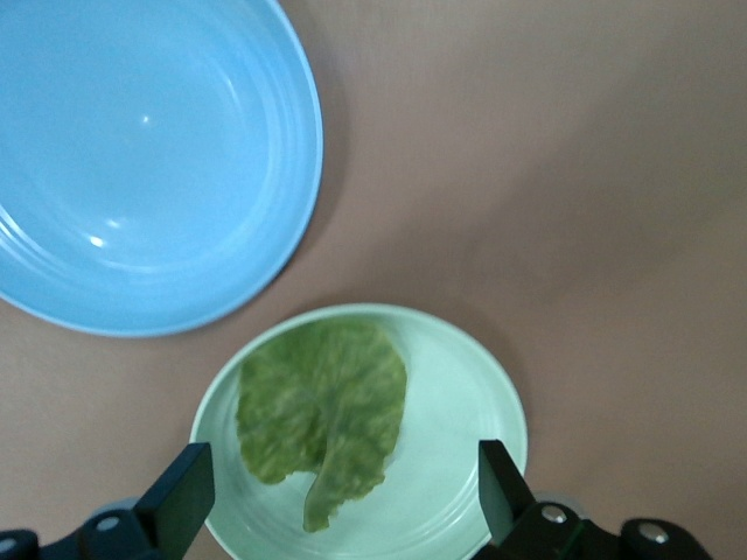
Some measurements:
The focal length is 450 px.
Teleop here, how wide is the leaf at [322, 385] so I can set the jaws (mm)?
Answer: 114
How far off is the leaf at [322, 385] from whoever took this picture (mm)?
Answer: 265
